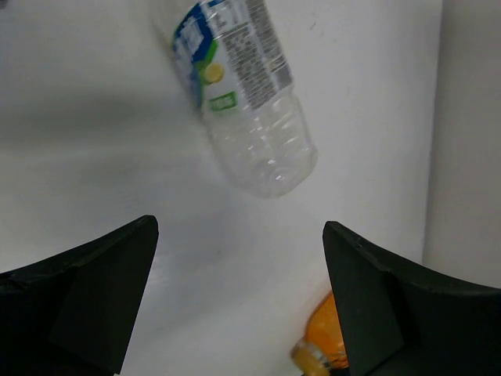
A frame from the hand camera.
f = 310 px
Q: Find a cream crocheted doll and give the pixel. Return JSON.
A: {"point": null}
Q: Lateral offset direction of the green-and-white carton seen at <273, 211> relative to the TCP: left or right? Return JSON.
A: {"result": null}
